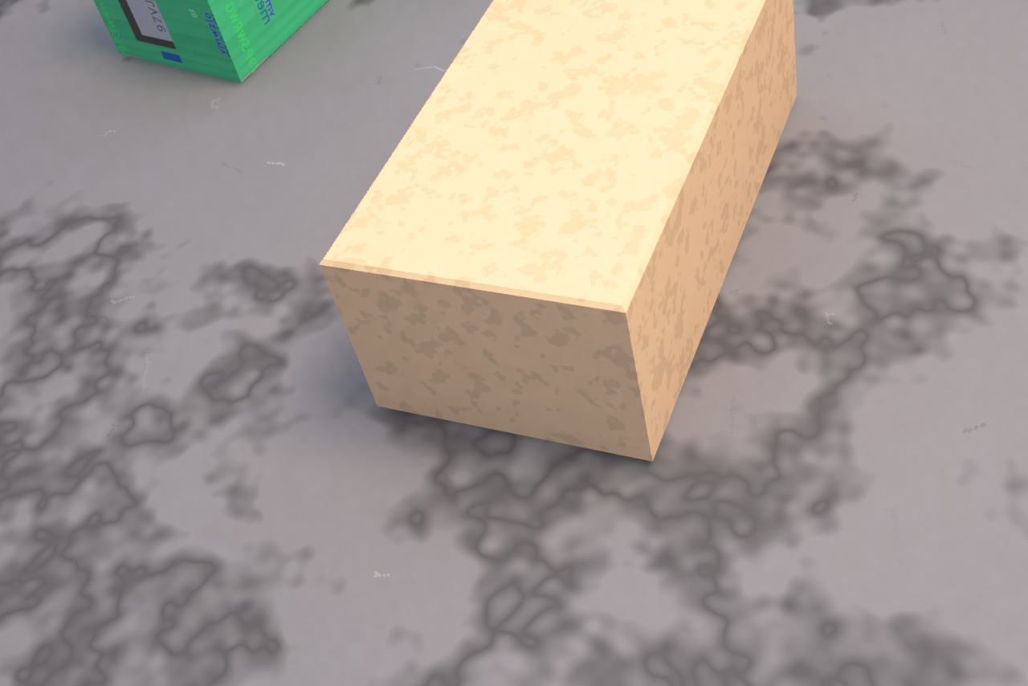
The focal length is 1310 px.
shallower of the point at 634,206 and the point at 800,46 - the point at 634,206
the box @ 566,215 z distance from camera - 0.231 m
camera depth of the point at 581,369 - 0.229 m
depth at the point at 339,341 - 0.280 m
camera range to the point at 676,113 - 0.244 m
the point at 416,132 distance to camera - 0.256 m
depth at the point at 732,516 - 0.232 m
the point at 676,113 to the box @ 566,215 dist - 0.032 m
